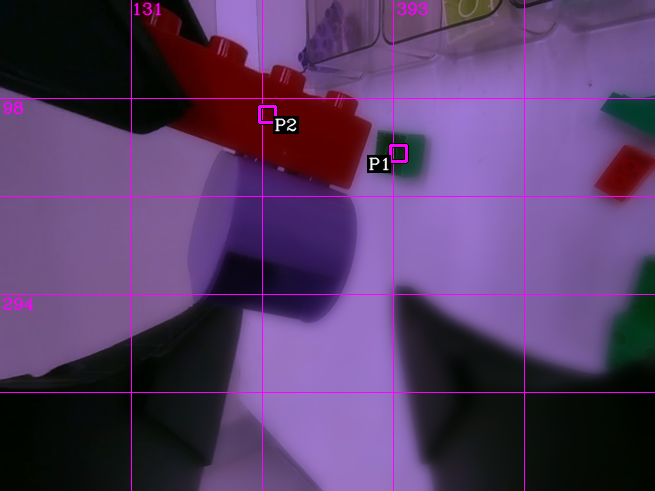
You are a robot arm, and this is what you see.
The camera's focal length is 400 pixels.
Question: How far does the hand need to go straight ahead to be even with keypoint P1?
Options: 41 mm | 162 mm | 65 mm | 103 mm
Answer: 162 mm

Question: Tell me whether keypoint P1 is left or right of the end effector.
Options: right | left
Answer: right

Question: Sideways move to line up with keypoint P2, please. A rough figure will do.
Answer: left 9 mm

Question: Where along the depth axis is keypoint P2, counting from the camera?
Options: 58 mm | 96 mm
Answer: 96 mm

